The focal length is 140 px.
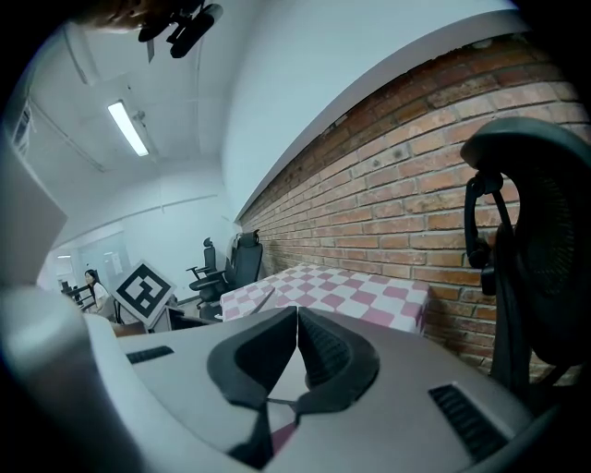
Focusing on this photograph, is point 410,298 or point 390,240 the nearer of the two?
point 410,298

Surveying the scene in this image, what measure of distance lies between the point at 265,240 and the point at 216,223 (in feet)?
5.821

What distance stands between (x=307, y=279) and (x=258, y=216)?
4.169 ft

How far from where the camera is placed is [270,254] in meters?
1.705

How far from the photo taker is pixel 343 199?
1.999 ft

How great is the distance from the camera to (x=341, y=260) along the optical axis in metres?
0.710

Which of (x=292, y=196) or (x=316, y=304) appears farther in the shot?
(x=292, y=196)

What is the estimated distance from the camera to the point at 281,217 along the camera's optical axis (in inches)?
46.55

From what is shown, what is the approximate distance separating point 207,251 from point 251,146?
7.336 ft

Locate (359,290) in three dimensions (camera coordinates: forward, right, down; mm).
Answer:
(486, 239, 207)

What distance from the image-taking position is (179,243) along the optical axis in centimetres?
238.2

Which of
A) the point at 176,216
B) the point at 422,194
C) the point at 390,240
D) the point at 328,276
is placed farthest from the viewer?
the point at 176,216

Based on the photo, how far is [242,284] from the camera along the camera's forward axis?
1.336 meters

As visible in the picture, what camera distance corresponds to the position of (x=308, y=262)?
985 millimetres

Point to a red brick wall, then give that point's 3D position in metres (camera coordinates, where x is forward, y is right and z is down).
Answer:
(388,175), at (0.412, 0.318, -0.211)

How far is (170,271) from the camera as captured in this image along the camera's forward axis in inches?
88.31

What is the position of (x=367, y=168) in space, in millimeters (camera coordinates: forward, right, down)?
(467, 271, -259)

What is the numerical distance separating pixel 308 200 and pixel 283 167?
11.30 inches
